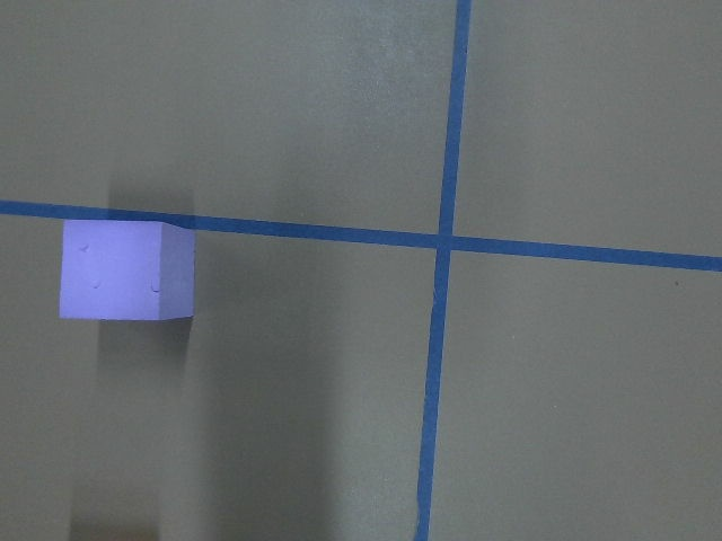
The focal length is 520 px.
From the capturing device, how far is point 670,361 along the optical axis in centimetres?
36.7

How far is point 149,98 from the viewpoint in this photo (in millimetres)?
380

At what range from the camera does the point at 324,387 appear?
0.370 meters

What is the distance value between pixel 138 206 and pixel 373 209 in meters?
0.171

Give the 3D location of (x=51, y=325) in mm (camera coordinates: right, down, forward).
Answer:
(-223, 41, 374)

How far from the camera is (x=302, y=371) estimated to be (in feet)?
1.216

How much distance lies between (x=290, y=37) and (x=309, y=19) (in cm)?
1.9

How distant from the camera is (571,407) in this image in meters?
0.367

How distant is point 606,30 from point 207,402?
15.51 inches

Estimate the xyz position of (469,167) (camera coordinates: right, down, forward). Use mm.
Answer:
(78, -73, 375)

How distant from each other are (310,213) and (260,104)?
0.290ft

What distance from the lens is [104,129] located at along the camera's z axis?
38.0 centimetres

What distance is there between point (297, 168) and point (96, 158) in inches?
5.78

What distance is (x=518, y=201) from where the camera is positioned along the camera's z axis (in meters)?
0.373

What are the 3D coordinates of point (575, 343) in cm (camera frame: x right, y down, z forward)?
(15.2, 5.3, 36.9)

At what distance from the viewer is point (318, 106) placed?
1.241 feet

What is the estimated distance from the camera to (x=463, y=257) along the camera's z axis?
372mm

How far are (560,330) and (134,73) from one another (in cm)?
36.0
